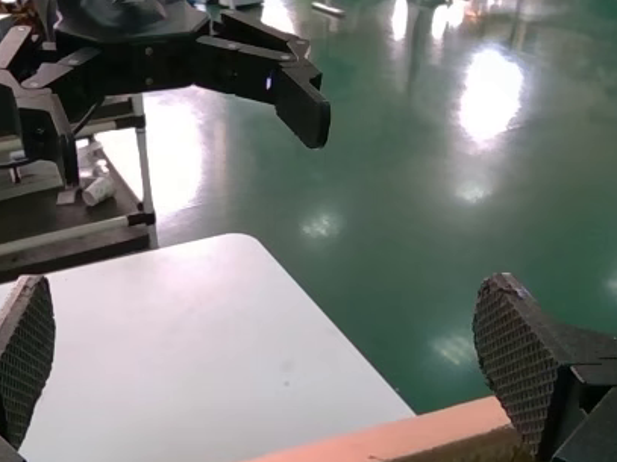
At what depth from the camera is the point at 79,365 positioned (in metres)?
0.695

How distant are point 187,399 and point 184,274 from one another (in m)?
0.230

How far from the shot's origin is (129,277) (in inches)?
33.48

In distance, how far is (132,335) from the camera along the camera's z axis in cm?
74.6

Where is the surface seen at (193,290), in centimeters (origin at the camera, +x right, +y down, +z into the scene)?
(-14.8, 7.6, 83.3)

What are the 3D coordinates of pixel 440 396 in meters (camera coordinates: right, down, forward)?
(0.369, 0.473, 1.931)

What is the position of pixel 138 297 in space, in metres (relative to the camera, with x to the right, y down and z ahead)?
(-0.215, 0.084, 0.814)

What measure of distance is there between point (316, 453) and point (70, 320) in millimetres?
433

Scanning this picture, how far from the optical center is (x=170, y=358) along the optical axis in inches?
28.28

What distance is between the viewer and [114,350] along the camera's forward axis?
722mm

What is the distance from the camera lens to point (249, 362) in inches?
28.36

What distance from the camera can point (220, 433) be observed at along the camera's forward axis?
2.049 ft

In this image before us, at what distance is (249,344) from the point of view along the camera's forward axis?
2.453 feet

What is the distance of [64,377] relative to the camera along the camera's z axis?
67.3 cm

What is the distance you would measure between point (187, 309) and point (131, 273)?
0.386 ft
